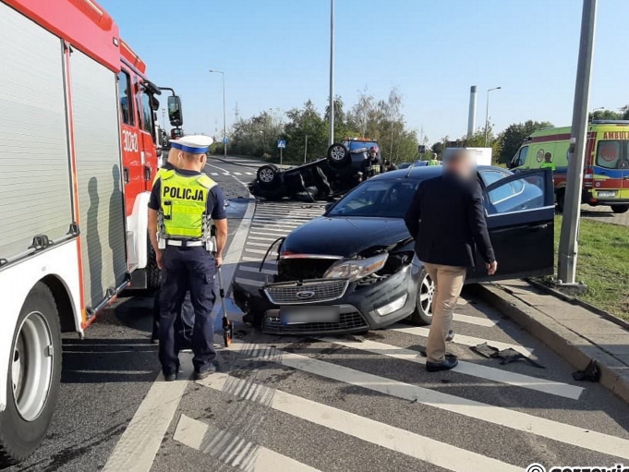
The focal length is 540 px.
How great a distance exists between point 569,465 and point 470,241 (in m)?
1.73

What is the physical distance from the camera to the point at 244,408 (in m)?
3.78

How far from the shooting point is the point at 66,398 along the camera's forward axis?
3909mm

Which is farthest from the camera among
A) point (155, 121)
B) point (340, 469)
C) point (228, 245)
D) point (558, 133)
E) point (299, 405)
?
point (558, 133)

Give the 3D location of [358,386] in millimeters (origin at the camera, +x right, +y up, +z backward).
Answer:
(336, -1139, -4129)

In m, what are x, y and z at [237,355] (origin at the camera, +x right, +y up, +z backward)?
(-0.67, -1.05, -4.81)

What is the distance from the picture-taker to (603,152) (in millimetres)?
15860

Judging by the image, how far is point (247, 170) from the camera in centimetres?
4432

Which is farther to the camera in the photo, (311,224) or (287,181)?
(287,181)

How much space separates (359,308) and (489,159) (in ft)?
62.8

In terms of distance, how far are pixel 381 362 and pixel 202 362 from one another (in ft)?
4.83

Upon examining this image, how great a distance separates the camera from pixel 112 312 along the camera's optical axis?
6.08 metres

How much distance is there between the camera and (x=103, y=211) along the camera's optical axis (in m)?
4.51

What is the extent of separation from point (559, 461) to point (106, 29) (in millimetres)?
4820

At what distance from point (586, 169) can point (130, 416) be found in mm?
15540

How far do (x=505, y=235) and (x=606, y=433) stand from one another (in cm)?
302

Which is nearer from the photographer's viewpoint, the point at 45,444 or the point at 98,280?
the point at 45,444

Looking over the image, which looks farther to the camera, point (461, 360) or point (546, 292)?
point (546, 292)

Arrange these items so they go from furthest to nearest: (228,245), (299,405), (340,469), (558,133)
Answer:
(558,133) → (228,245) → (299,405) → (340,469)

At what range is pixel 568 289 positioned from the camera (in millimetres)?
6521

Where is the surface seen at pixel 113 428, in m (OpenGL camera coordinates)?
(-1.28, -1.22, -3.49)

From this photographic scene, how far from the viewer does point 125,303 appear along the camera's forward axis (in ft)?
21.2

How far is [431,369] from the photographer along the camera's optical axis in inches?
173
